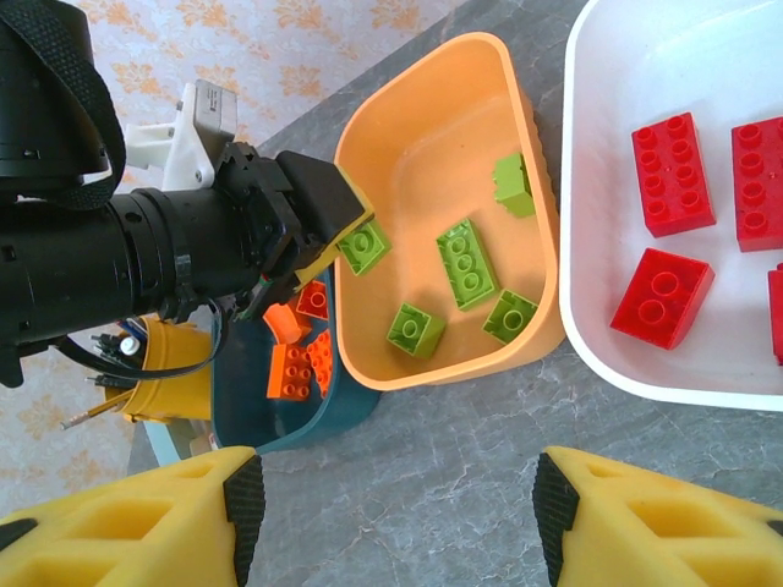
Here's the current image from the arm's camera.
**in the photo, does the small green lego at x=512, y=312 have to go down or up to get to the square red lego at x=756, y=143?**
up

**left or right: which way must the small green lego at x=512, y=312 shift to be centred horizontally in the frame?**
left

**The gripper won't move. Which way, right or left in this image, does the square red lego at x=756, y=143 have to travel to get in line with it?**
left

**Is the gap between the gripper fingertips and the red studded plastic lego brick at x=669, y=170 at most 7 inches, measured in a straight line? (yes/no)**
no

